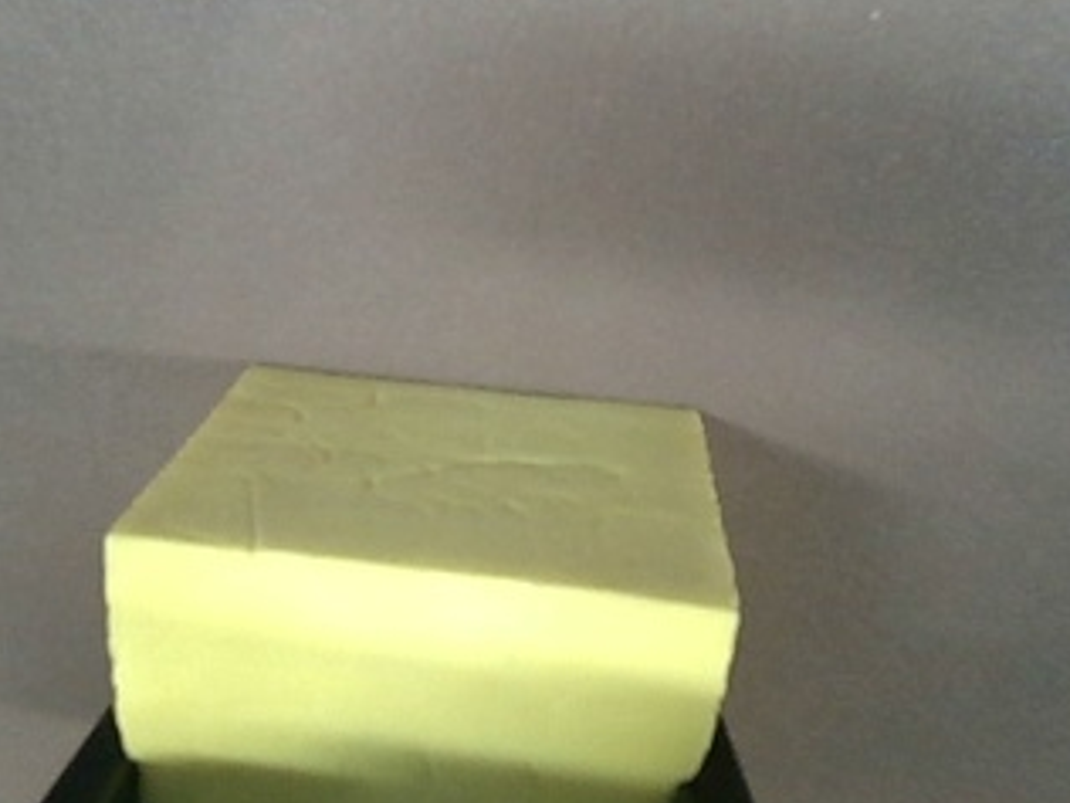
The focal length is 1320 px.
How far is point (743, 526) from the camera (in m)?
0.19
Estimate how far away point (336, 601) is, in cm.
13.0
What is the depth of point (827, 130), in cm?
17.3
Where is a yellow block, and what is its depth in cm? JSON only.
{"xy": [421, 621], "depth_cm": 13.0}
